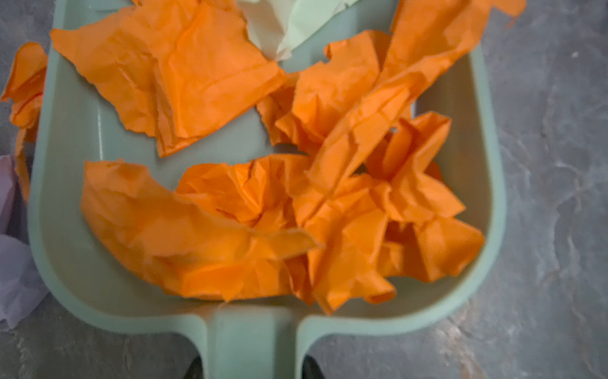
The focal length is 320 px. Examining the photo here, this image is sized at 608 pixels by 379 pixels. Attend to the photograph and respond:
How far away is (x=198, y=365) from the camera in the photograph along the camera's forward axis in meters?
0.081

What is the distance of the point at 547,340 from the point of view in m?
0.122

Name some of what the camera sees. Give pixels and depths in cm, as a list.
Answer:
- dustpan (64, 245): 8.9 cm

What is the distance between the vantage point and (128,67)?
104mm

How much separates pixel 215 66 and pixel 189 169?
3.5 cm

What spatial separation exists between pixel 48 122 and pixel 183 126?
0.043 meters

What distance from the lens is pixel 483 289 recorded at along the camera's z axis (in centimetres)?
12.2

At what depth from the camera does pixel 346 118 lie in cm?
8.8

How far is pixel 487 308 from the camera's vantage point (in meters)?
0.122

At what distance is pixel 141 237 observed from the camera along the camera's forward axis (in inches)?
3.13

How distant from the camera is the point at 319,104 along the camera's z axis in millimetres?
101

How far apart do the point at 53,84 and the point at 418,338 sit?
0.494 feet

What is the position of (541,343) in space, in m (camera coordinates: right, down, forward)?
(0.079, 0.049, 0.122)

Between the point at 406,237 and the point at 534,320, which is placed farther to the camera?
the point at 534,320

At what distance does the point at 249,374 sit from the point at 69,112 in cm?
10.0

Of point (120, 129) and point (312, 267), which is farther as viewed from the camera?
point (120, 129)

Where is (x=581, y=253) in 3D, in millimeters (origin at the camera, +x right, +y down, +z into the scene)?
(93, 20, 124)
